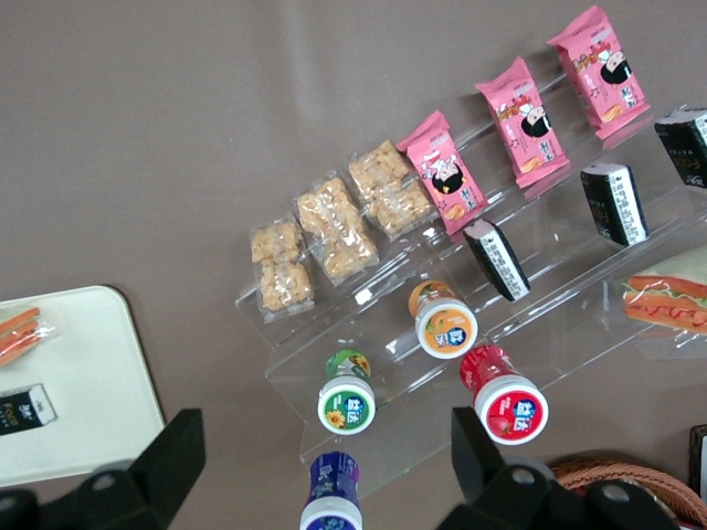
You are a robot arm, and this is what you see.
Query: Where in the image do you see a blue-lidded bottle, and how far from the camera (in centimeters)?
Result: (329, 490), 38.4 cm
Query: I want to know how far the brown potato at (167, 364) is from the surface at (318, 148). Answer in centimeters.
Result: I don't see the brown potato anywhere in the frame.
Query: At which pixel can you see an orange bottle, and how far away, in centimeters?
Result: (444, 322), 38.7 cm
Query: Give a pixel on a red bottle, and its distance along the optical axis in centimeters.
Result: (507, 401), 33.6 cm
